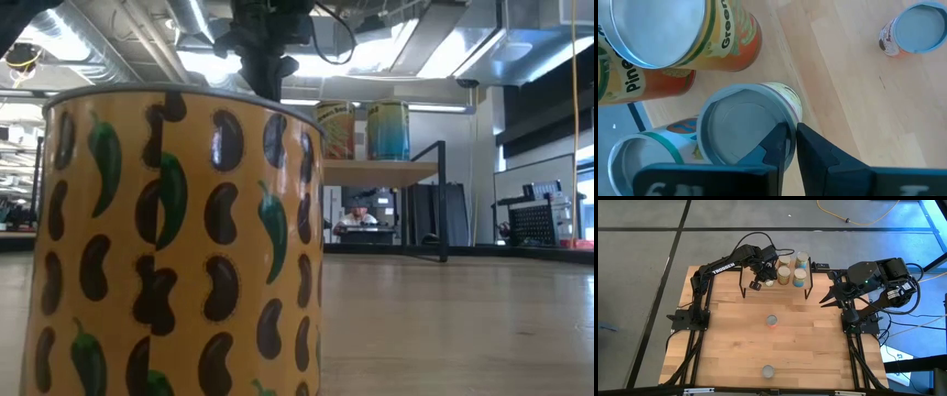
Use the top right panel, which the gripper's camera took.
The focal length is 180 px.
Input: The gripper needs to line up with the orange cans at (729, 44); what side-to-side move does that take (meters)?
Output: left 0.041 m
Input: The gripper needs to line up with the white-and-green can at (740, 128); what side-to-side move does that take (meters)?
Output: left 0.034 m
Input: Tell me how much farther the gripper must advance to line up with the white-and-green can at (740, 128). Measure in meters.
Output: 0.014 m
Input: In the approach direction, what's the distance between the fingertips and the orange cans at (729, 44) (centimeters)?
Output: 3.3 cm
